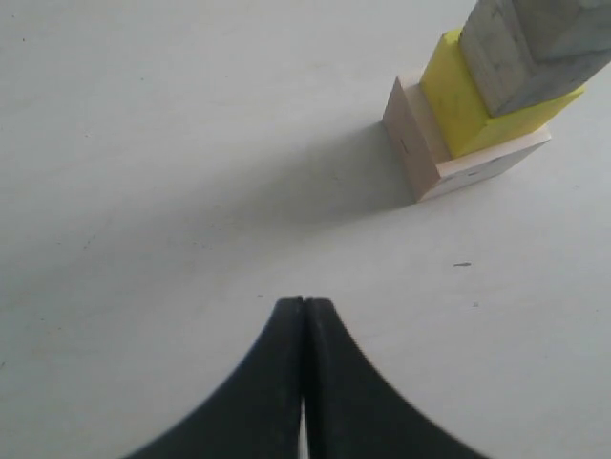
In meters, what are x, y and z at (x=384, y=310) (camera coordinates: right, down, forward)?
(0.064, 0.081, 0.373)

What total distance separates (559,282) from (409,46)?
0.771 feet

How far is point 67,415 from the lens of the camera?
1.200 feet

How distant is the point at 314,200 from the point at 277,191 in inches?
1.28

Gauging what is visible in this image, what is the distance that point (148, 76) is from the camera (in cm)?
42.6

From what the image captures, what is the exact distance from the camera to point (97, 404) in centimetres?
36.6

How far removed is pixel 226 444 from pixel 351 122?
1.207 ft

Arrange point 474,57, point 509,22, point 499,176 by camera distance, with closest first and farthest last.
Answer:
point 509,22 < point 474,57 < point 499,176

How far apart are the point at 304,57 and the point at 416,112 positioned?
0.476 feet

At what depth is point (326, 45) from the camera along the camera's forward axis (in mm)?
427

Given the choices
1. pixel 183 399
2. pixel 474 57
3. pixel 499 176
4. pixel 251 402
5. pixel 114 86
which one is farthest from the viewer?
pixel 114 86

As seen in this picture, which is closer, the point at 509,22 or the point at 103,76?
the point at 509,22

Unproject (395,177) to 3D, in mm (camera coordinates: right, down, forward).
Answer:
(78, -26, 397)

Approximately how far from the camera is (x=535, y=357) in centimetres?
36.2

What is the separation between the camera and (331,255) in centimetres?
38.4

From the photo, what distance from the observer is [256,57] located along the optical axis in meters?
0.43

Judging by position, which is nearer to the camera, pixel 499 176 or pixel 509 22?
pixel 509 22

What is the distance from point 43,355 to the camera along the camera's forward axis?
376mm

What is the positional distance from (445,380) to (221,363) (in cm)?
17.3

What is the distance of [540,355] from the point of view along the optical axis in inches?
14.25

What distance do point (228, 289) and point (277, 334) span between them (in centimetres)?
29.4

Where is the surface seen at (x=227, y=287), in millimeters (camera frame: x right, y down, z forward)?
(-62, 64, 382)

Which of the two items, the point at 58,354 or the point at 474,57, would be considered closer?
the point at 474,57
